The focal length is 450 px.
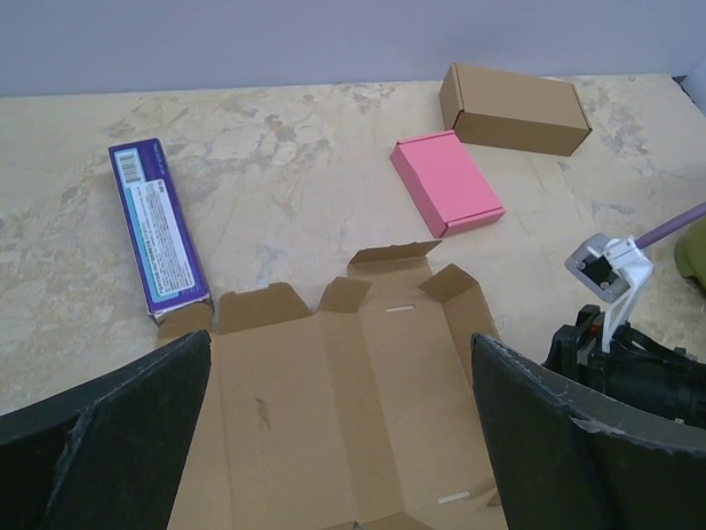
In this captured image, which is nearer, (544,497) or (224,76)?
(544,497)

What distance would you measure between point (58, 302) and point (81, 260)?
0.04 m

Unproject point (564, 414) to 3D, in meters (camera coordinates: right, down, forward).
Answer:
(0.039, 0.028, 0.081)

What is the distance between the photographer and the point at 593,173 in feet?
1.97

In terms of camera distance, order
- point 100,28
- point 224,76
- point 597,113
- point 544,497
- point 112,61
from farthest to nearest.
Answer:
point 597,113 > point 224,76 > point 112,61 > point 100,28 > point 544,497

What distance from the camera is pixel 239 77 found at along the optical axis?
0.55 meters

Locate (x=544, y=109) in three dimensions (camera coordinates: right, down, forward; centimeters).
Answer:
(24.7, -20.1, 56.8)

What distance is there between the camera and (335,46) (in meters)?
0.55

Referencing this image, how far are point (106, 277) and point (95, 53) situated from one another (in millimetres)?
254

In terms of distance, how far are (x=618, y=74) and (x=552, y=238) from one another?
1.355 feet

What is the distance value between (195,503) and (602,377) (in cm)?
30.8

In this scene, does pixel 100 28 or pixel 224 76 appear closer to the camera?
pixel 100 28

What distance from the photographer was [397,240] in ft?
1.60

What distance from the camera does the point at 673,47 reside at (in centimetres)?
72.2

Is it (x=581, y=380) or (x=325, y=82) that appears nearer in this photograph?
(x=581, y=380)

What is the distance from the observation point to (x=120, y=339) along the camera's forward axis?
387mm

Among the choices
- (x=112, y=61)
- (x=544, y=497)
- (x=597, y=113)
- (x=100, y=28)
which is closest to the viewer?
(x=544, y=497)

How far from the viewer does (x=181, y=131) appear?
0.51m

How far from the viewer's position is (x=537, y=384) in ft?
0.32

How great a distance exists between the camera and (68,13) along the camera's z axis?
0.44 m

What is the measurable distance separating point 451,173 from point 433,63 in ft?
0.66

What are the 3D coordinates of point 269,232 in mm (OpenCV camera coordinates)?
(-86, -33, 466)

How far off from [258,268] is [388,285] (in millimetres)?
132
